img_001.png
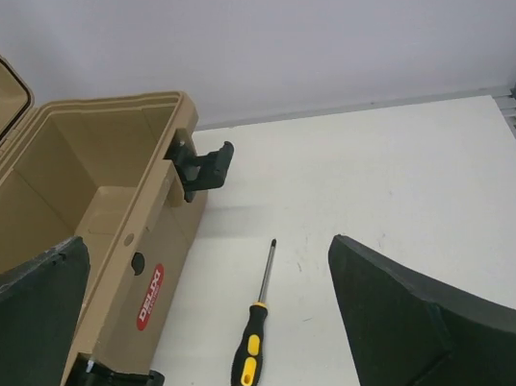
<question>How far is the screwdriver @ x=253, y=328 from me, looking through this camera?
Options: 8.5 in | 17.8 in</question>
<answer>17.8 in</answer>
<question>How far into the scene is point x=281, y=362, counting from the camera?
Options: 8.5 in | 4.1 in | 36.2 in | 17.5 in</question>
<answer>17.5 in</answer>
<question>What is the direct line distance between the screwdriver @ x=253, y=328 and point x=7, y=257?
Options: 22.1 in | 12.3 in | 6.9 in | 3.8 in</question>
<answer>12.3 in</answer>
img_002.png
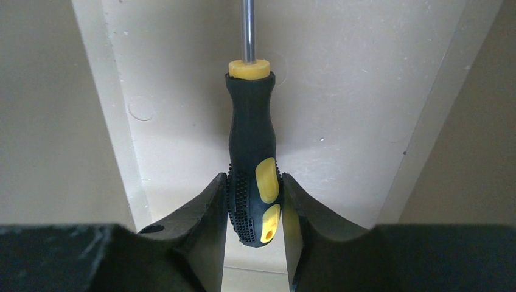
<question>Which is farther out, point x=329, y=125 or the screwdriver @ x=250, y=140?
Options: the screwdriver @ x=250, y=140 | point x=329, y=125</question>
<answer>point x=329, y=125</answer>
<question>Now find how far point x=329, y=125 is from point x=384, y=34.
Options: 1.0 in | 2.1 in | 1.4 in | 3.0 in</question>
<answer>2.1 in</answer>
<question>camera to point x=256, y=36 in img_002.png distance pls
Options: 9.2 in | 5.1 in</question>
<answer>5.1 in</answer>
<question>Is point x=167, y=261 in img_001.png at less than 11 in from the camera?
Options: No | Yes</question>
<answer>No</answer>
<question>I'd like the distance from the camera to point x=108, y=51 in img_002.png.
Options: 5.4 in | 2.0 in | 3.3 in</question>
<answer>5.4 in</answer>
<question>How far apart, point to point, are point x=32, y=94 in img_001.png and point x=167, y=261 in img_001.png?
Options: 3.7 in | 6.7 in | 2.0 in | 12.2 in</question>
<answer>12.2 in</answer>
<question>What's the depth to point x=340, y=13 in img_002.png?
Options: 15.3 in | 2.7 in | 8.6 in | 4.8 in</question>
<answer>4.8 in</answer>
